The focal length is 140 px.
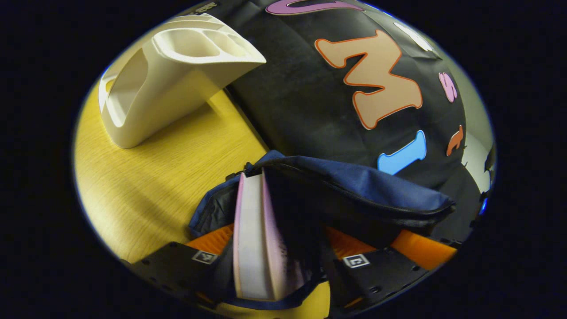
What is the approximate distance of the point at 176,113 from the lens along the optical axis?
15.1 centimetres

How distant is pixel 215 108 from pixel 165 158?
0.713ft

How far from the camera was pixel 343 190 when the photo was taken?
0.324 ft

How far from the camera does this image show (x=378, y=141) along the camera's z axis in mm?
413

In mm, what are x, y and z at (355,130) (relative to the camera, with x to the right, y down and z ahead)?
(229, -115, 402)

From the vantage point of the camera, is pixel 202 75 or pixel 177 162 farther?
pixel 177 162

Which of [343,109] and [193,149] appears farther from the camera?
[343,109]

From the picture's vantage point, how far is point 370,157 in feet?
1.489

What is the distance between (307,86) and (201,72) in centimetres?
31.3

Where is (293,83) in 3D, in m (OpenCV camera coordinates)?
(0.028, -0.242, 0.334)

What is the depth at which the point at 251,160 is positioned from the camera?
36.5cm

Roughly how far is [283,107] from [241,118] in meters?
0.133

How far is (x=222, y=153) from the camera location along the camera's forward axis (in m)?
0.262

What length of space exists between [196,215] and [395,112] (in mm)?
575

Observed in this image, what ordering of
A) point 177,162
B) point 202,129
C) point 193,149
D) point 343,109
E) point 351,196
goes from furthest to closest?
point 343,109 > point 202,129 > point 193,149 > point 177,162 > point 351,196

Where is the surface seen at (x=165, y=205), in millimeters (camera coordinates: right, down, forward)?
(-135, 57, 114)

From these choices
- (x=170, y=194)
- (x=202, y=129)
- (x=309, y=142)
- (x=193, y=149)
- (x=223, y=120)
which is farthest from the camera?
(x=309, y=142)

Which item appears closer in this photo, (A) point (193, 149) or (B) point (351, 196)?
(B) point (351, 196)

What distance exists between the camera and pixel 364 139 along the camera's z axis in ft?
1.370

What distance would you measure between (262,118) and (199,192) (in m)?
0.326

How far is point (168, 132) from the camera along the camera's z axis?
0.156 metres

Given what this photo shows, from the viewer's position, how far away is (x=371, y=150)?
44.0 centimetres

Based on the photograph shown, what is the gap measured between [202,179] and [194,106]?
146 mm
